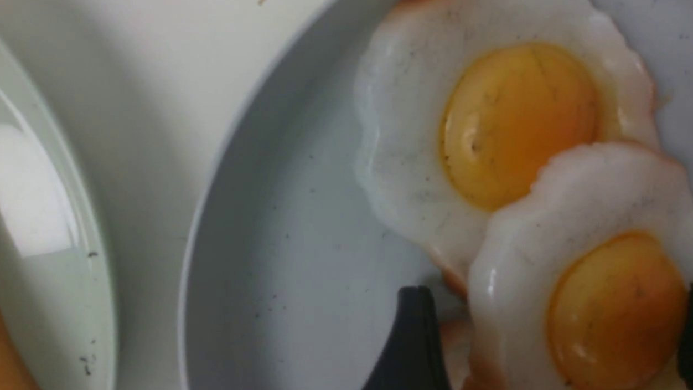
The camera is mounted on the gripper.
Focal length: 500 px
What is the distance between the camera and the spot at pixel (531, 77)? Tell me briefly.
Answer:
Close to 10.6 centimetres.
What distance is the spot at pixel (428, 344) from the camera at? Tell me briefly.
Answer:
Roughly 9.2 centimetres.
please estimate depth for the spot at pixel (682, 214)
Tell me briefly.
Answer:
Approximately 10.2 centimetres.
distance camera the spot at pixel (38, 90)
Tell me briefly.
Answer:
10.9 centimetres, roughly.
